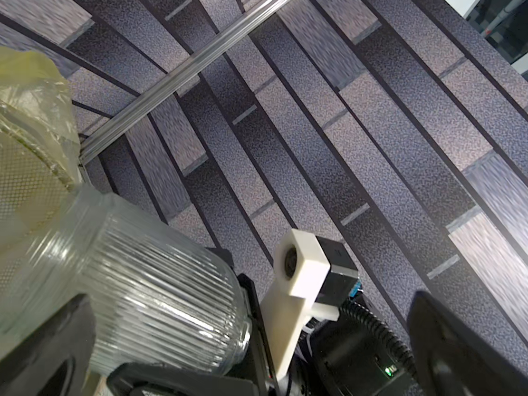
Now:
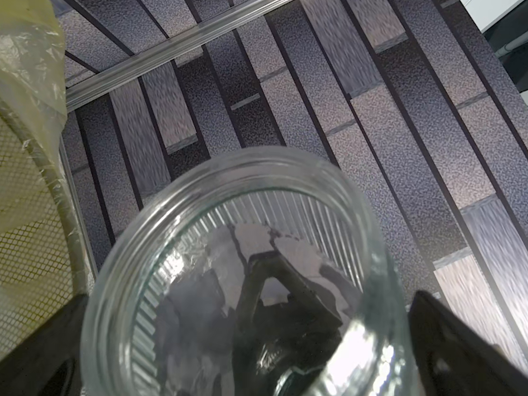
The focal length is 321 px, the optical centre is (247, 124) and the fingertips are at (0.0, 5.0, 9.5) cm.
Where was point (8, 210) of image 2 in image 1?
[46, 221]
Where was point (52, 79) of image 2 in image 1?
[65, 118]
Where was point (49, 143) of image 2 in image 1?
[69, 166]
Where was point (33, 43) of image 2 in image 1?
[46, 92]
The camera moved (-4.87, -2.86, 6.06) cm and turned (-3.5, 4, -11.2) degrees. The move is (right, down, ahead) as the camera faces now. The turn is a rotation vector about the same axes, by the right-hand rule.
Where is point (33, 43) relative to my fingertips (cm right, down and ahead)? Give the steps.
Match in image 1: (46, 92)
Lens distortion: small, but non-square pixels can throw off triangulation
Depth ≈ 19.8 cm
Right of the camera ≈ -13.3 cm
Down from the camera ≈ -4.7 cm
From the fingertips = (right, down, depth) − fingertips = (-13.3, -4.7, 19.8) − (0.0, 5.0, 9.5) = (-13.3, -9.7, 10.3) cm
Is that point where the fingertips would close? no
